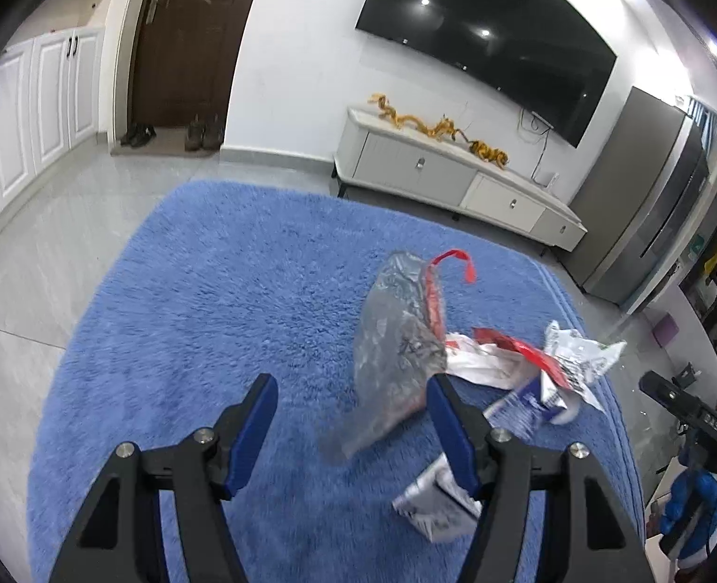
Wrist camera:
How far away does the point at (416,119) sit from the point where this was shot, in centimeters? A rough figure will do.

The depth is 121 centimeters.

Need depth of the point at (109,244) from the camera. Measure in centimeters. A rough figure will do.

Close to 74 centimeters.

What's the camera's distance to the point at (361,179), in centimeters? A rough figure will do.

The depth is 124 centimeters.

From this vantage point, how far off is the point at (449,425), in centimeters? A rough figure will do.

About 8 centimeters.

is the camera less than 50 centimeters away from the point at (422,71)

No

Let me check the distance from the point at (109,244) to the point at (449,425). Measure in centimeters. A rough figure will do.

That's roughly 115 centimeters.

